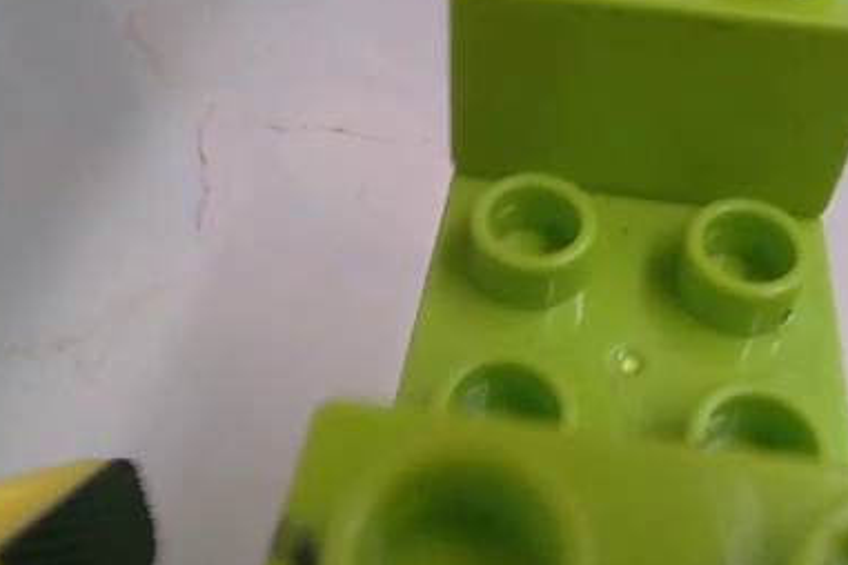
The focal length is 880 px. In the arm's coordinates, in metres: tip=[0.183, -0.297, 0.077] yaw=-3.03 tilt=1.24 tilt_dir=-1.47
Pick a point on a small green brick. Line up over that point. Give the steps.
Small green brick: at (570, 310)
Going straight down, the gripper lands at: (554, 506)
Gap right in the image ~ 0.000 m
Gap up in the image ~ 0.000 m
Image right, in the arm's axes = (cos(yaw), sin(yaw)) = (cos(-3.03), sin(-3.03)) = (-0.994, -0.111)
Image up, in the arm's axes = (-sin(yaw), cos(yaw)) = (0.111, -0.994)
Move = gap right * image right + gap up * image up = 0.000 * (-0.994, -0.111) + 0.000 * (0.111, -0.994) = (0.000, 0.000) m
New position = tip + move = (0.183, -0.297) + (0.000, 0.000) = (0.183, -0.297) m
Distance to move = sqrt(0.000**2 + 0.000**2) = 0.000 m
Lined up to begin with (within 0.02 m)? 0.000 < 0.02, so yes
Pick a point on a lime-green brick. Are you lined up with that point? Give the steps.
Lime-green brick: at (675, 27)
Going straight down, the gripper lands at: (554, 506)
Gap right in the image ~ 0.007 m
Gap up in the image ~ 0.011 m
Image right, in the arm's axes = (cos(yaw), sin(yaw)) = (cos(-3.03), sin(-3.03)) = (-0.994, -0.111)
Image up, in the arm's axes = (-sin(yaw), cos(yaw)) = (0.111, -0.994)
Move = gap right * image right + gap up * image up = 0.007 * (-0.994, -0.111) + 0.011 * (0.111, -0.994) = (-0.006, -0.012) m
New position = tip + move = (0.183, -0.297) + (-0.006, -0.012) = (0.177, -0.309) m
Distance to move = sqrt((-0.006)**2 + (-0.012)**2) = 0.013 m
Lined up (within 0.02 m)? 0.013 < 0.02, so yes
